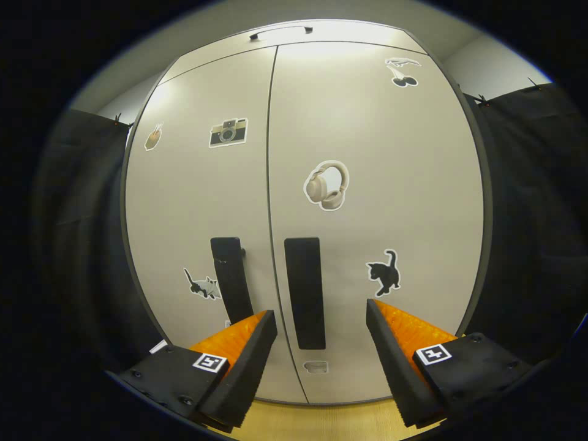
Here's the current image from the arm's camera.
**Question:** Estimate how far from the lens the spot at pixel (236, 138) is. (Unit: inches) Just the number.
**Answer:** 7.9

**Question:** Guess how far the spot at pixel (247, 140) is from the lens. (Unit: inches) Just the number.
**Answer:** 7.8

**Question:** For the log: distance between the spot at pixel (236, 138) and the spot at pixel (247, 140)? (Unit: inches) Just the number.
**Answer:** 0.6

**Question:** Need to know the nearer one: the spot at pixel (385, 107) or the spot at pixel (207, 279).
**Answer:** spot at pixel (385, 107)

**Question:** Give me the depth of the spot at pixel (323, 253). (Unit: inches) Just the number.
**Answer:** 7.8

